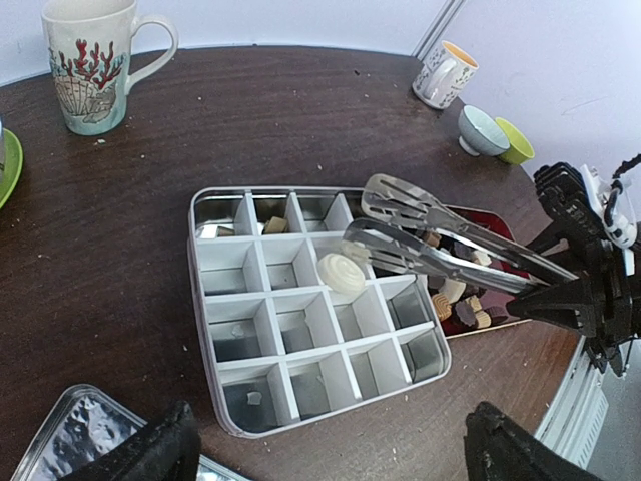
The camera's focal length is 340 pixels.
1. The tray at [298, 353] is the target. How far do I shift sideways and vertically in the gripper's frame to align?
left by 2.2 cm; down by 6.5 cm
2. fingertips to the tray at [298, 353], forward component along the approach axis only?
approximately 10.6 cm
